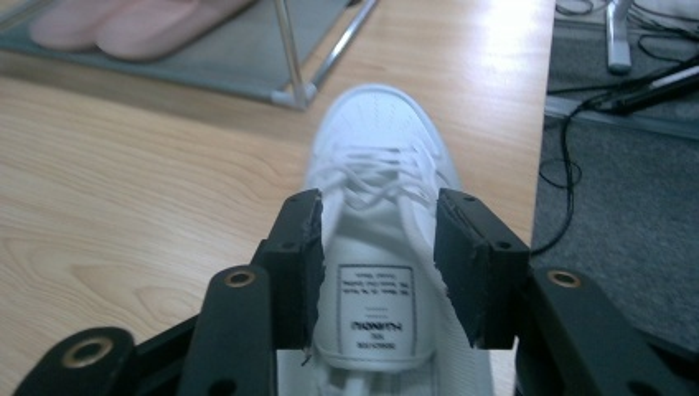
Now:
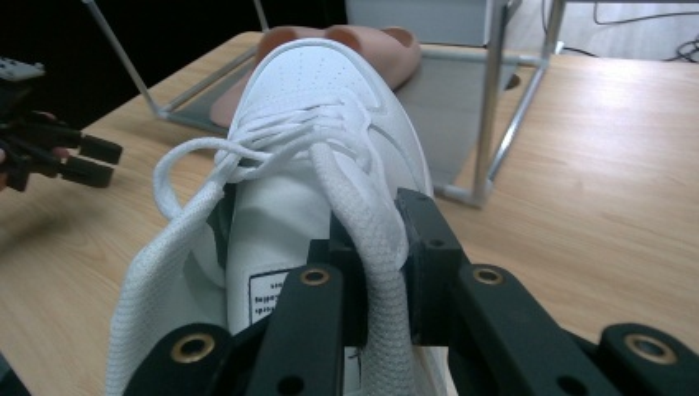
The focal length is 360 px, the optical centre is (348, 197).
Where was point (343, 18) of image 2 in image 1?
out of view
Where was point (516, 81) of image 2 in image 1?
[358, 0]
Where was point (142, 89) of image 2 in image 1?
out of view
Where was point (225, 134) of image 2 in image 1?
[53, 57]
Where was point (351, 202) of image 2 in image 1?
moved
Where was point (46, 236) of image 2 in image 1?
out of view
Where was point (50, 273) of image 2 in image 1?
out of view
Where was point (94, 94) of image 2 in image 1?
out of view
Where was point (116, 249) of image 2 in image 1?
out of view
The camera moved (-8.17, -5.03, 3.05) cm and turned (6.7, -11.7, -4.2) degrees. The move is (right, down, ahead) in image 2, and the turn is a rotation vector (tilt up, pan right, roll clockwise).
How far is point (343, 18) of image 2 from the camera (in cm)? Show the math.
Match in image 1: out of view, so can't triangulate
Estimated depth ≈ 187.3 cm
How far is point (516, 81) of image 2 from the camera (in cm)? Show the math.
Match in image 1: (358, 0)
Lens distortion: small
Corrected for the turn = (358, 0) rotated by (-6.7, 11.7, 4.2) degrees = (443, 51)
Shift in x = 443 − 516 = -73 px
Pixels from centre = 443 − 348 = 95 px
Depth = (focal length × move right − pixels from centre × move ahead) ÷ shift = (360 × (-8.17) − 95 × 3.05) ÷ (-73) = (-2941.2 − 289.75) ÷ (-73) = -3230.95 ÷ (-73) = 44.3 cm
